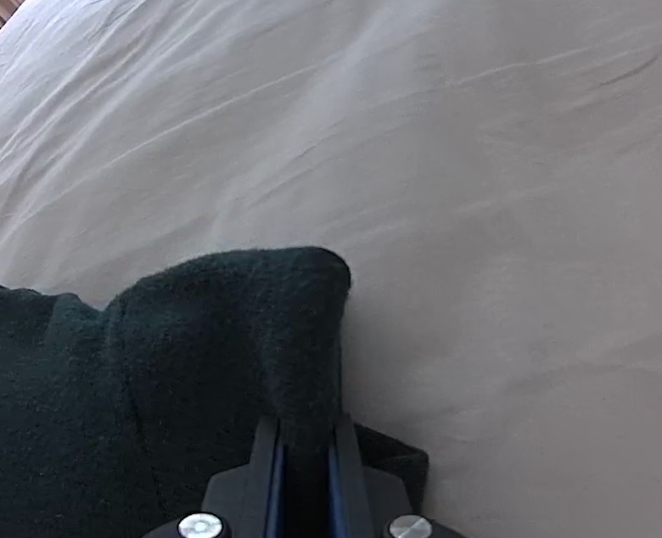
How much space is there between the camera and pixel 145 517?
0.447 feet

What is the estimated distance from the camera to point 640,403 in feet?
0.399

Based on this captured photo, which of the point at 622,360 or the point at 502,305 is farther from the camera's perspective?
the point at 502,305

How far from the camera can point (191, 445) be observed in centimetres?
13.9

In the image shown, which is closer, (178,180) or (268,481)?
(268,481)

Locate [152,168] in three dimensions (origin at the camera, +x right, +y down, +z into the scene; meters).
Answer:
(-0.105, -0.061, 0.293)

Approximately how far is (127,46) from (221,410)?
0.434 metres

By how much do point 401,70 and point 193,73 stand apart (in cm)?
16.9

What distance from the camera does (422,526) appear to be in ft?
0.246

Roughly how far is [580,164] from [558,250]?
39 millimetres

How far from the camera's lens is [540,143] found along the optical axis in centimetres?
18.5

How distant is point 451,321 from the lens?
160 millimetres

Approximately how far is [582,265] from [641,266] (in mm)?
20

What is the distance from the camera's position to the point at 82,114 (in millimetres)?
405

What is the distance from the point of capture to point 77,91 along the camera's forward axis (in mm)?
448

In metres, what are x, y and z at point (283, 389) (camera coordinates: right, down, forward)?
(-0.011, 0.028, 0.118)

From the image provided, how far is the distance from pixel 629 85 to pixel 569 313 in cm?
11.0

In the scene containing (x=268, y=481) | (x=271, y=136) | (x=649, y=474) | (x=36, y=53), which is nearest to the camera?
(x=268, y=481)

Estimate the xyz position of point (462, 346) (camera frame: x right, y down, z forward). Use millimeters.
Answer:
(40, 23, 154)

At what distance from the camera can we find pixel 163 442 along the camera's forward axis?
142 mm

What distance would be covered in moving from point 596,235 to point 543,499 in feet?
0.278

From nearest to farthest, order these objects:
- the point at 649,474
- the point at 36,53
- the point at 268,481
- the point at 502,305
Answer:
the point at 268,481
the point at 649,474
the point at 502,305
the point at 36,53

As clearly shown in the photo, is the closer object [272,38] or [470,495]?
[470,495]
